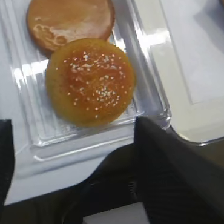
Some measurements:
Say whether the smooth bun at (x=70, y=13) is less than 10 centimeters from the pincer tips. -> No
